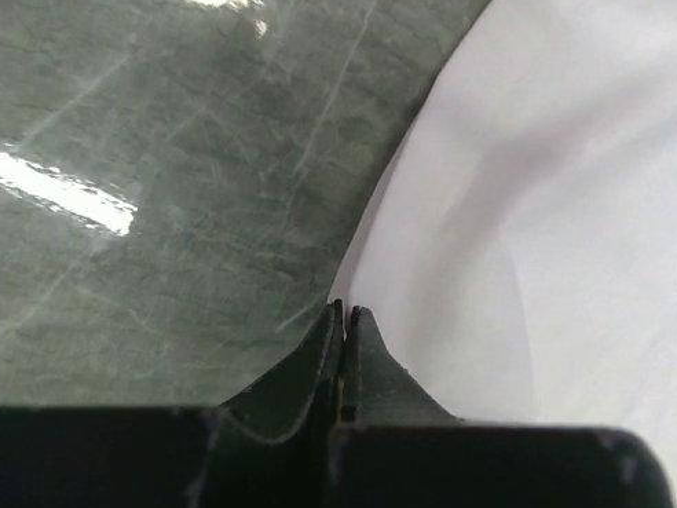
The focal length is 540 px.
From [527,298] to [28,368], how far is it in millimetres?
185

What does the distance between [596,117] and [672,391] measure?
149 mm

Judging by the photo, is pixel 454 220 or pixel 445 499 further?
pixel 454 220

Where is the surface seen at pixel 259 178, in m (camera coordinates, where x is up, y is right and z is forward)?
(0.025, -0.026, 0.179)

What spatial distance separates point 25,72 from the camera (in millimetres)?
155

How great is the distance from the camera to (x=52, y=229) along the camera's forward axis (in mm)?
171

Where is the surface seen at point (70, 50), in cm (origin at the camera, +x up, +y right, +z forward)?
(5.8, -7.5, 15.6)

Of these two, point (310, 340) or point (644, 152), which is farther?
point (644, 152)

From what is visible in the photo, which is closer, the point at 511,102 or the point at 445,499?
the point at 445,499

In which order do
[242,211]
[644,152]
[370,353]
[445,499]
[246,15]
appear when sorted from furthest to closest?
1. [644,152]
2. [242,211]
3. [246,15]
4. [370,353]
5. [445,499]

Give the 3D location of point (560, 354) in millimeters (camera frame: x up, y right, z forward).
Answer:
(-44, 98, 232)

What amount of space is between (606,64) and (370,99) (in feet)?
0.293

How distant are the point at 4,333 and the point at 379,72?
0.485ft

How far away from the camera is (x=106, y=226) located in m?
0.174

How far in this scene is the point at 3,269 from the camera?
6.77 inches

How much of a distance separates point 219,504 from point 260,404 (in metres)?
0.043

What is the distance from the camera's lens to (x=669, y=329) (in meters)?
0.241

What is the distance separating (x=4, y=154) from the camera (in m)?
0.161

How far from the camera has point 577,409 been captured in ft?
0.800

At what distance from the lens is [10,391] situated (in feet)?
0.610

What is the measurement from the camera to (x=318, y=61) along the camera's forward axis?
0.171 metres

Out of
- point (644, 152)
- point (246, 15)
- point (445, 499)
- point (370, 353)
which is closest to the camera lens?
point (445, 499)

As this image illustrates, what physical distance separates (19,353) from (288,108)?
119 millimetres
